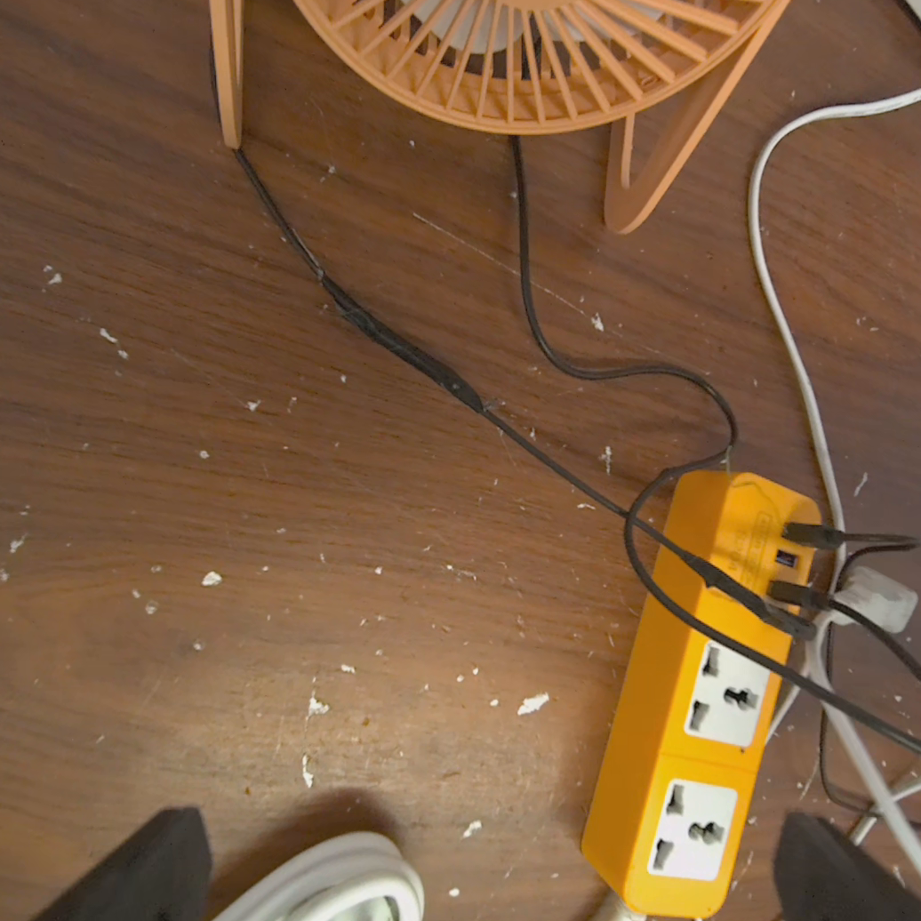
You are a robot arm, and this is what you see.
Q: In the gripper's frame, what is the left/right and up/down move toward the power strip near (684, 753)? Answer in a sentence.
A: The alignment correction needed for the power strip near (684, 753) in gripper coordinates is 0.075 meters to the right and 0.100 meters down.
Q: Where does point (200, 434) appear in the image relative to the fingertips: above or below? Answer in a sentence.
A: In the image, point (200, 434) is above the fingertips.
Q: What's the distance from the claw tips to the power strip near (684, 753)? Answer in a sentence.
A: Right now, the power strip near (684, 753) is 0.156 meters from the gripper tips.
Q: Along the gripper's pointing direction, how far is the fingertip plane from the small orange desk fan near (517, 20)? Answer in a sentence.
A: Counting only the direction the gripper points, the small orange desk fan near (517, 20) is ahead of the jaw tips by 0.125 meters.
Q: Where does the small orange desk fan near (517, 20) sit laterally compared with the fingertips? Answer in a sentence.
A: The TCP must translate sideways to align with the small orange desk fan near (517, 20), by 0.009 meters to the right.
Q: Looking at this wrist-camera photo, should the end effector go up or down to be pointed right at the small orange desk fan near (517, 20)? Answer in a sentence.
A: Seen from the hand camera, aiming at the small orange desk fan near (517, 20) calls for a shift up.
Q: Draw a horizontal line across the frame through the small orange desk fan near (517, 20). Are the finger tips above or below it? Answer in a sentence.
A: In the frame, the finger tips are below the small orange desk fan near (517, 20).
